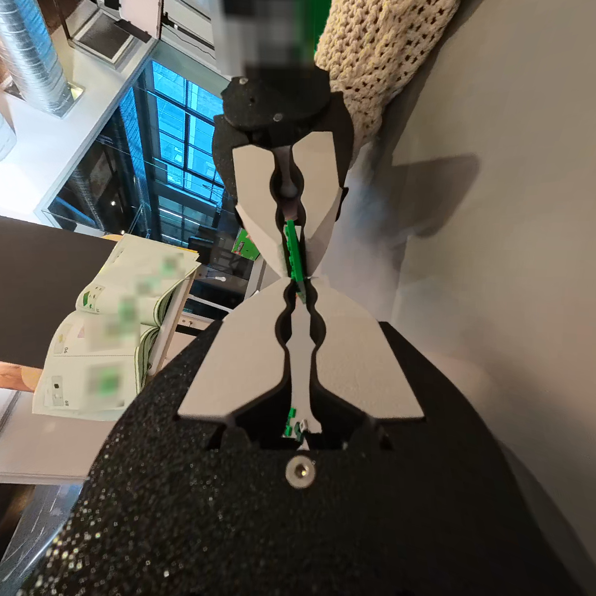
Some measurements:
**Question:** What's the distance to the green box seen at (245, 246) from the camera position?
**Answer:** About 727 mm.

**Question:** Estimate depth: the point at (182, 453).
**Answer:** About 56 mm.

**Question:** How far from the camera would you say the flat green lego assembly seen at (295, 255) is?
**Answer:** About 127 mm.

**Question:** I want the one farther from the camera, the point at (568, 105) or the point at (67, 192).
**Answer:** The point at (67, 192).

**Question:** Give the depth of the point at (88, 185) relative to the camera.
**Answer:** About 3634 mm.

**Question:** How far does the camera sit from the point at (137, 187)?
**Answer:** About 4791 mm.

